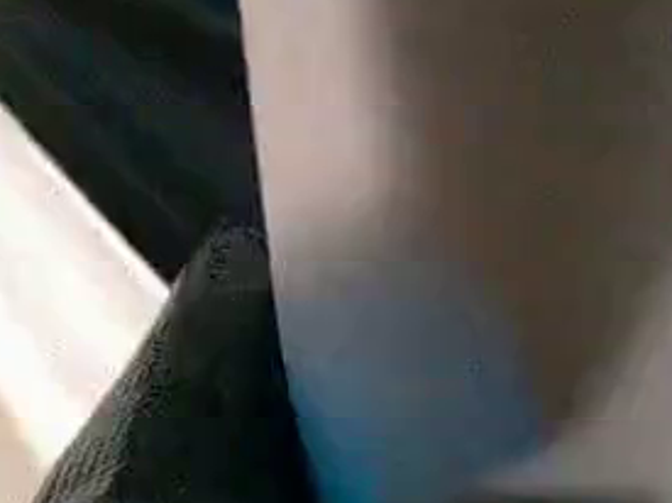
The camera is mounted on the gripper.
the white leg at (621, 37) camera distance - 4.6 centimetres.
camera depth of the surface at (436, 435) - 6.6 centimetres.
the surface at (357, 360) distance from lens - 6.5 centimetres.
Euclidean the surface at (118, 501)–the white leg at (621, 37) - 4.2 centimetres.
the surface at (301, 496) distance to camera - 7.8 centimetres.
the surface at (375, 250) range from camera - 5.9 centimetres.
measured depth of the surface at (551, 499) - 6.7 centimetres.
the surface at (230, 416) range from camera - 7.1 centimetres.
